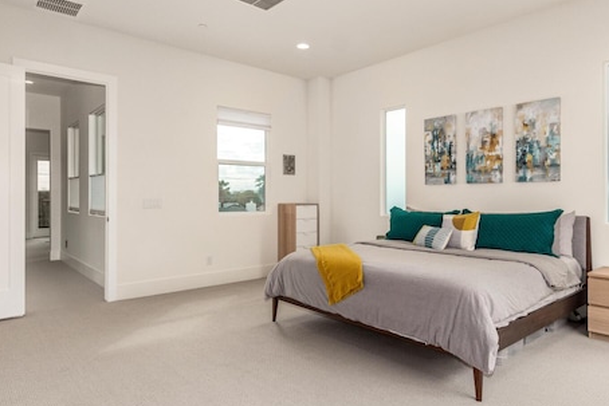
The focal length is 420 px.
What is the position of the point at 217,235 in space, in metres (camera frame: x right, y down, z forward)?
(-1.10, 0.40, 5.48)

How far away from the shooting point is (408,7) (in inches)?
154

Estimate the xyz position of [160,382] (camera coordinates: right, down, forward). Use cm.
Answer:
(-89, 110, 269)

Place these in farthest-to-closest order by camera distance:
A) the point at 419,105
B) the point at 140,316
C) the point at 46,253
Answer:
1. the point at 46,253
2. the point at 419,105
3. the point at 140,316

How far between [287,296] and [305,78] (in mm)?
3754

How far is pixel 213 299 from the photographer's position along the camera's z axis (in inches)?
186

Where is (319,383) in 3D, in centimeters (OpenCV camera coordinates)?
(10, 111, 265)

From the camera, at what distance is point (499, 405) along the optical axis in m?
2.34

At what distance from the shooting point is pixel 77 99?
261 inches

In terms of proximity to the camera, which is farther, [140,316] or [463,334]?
[140,316]

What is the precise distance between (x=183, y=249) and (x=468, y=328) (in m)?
3.64

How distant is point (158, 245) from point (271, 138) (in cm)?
213

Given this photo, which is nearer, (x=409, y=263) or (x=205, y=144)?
(x=409, y=263)

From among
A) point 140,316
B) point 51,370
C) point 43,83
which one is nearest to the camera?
point 51,370

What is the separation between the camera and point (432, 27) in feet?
14.4

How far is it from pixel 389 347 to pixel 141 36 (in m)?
4.15

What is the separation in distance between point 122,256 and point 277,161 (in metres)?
2.40

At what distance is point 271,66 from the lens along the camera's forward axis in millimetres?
5731

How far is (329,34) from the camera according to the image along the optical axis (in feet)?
15.1

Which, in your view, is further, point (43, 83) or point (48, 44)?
point (43, 83)

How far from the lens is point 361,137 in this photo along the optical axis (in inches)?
230

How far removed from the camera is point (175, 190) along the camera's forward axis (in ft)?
16.7

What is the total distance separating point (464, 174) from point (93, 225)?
4877 mm
